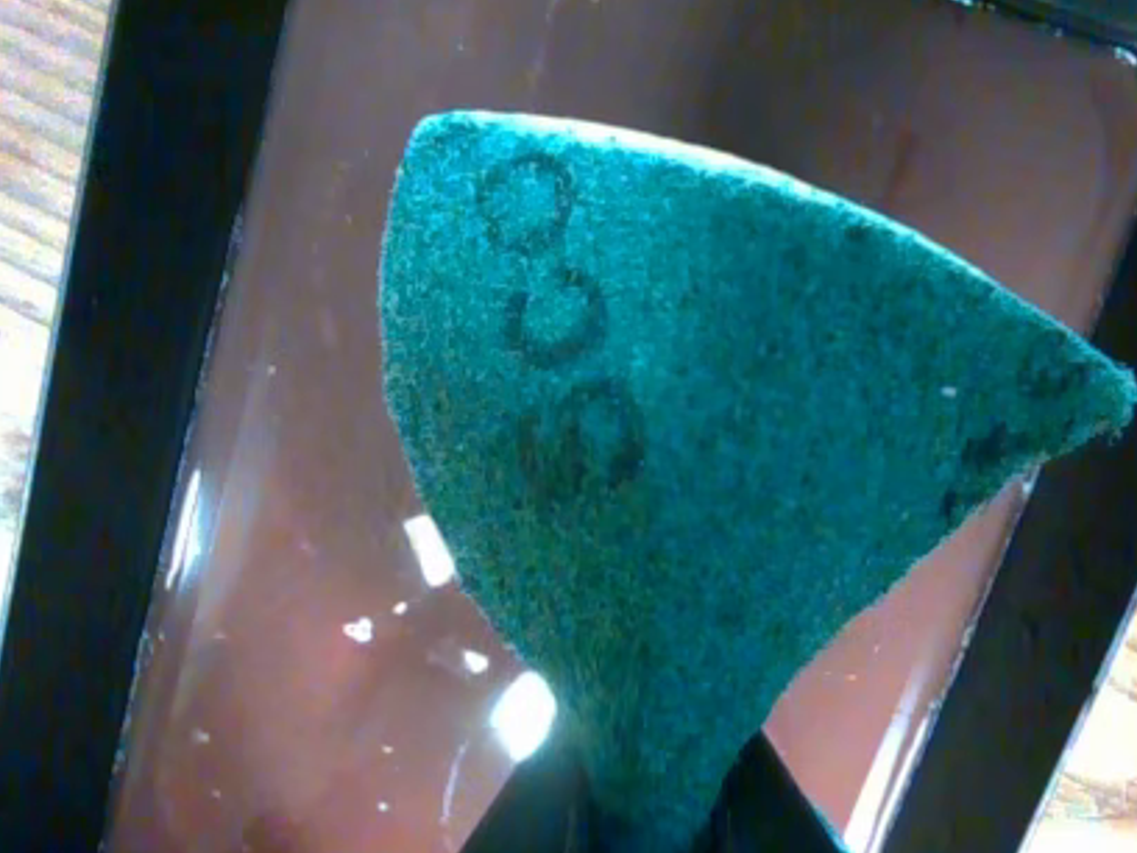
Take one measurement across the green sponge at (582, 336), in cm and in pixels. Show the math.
True size: about 5.4 cm
Edges: (404, 157), (856, 612)
Size in the image = sqrt((856 - 404)^2 + (612 - 157)^2) = 641 px
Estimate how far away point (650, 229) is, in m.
0.068
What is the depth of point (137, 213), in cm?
15.2
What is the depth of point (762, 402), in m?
0.069
